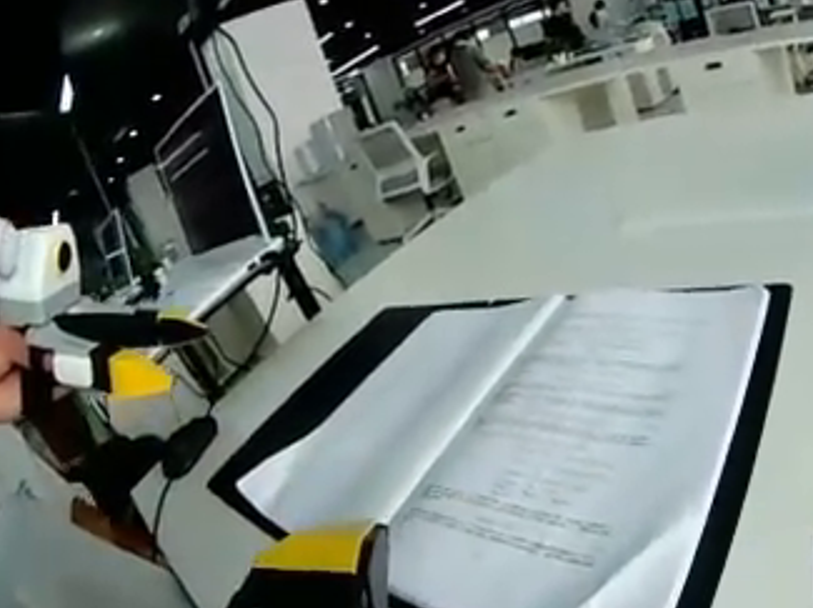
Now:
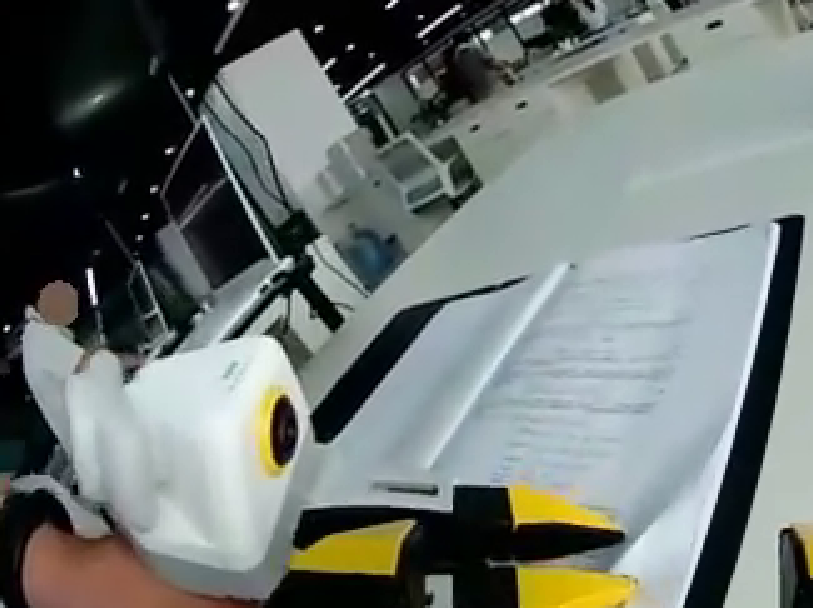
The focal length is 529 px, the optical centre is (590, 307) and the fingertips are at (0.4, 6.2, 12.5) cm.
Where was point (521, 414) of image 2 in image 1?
[519, 432]
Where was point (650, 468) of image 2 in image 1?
[644, 497]
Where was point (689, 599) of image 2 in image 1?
out of view
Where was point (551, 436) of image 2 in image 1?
[549, 456]
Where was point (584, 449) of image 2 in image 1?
[581, 471]
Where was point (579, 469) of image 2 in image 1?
[576, 489]
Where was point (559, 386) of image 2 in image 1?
[556, 411]
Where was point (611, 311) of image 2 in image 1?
[607, 348]
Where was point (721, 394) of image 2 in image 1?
[709, 440]
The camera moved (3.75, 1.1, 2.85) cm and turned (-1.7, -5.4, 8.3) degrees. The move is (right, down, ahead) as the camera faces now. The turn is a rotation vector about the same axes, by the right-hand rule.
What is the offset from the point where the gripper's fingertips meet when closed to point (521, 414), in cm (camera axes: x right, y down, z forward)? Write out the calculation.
In image 1: (519, 432)
Lens distortion: small
With the camera's turn undone = (519, 432) rotated by (1.7, 5.4, -8.3) degrees = (587, 420)
Disparity in x = 587 - 521 = 66 px
Pixels from centre = 587 - 590 = -3 px
Depth = (focal length * move right - pixels from centre * move ahead) / disparity = (529 * 3.75 - (-3) * 2.85) / 66 = (1983.75 - (-8.55)) / 66 = 1992.3 / 66 = 30.2 cm
Right of the camera = (x - centre x) * depth / focal length = (521 - 590) * 30.2 / 529 = -3.9 cm
Down from the camera = (y - centre y) * depth / focal length = (414 - 307) * 30.2 / 529 = 6.1 cm
Offset = (right, down, depth) - fingertips = (-3.9, 6.1, 30.2) - (0.4, 6.2, 12.5) = (-4.3, -0.1, 17.7) cm
Is that point where the fingertips would close? no
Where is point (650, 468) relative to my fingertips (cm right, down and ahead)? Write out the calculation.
In image 1: (644, 497)
Lens distortion: small
With the camera's turn undone = (644, 497) rotated by (1.7, 5.4, -8.3) degrees = (720, 469)
Disparity in x = 720 - 650 = 70 px
Pixels from centre = 720 - 590 = 130 px
Depth = (focal length * move right - pixels from centre * move ahead) / disparity = (529 * 3.75 - 130 * 2.85) / 70 = (1983.75 - 370.5) / 70 = 1613.25 / 70 = 23.0 cm
Right of the camera: about 2.7 cm
Down from the camera: about 7.3 cm
Offset = (right, down, depth) - fingertips = (2.7, 7.3, 23.0) - (0.4, 6.2, 12.5) = (2.3, 1.1, 10.5) cm
Is that point where the fingertips would close? no
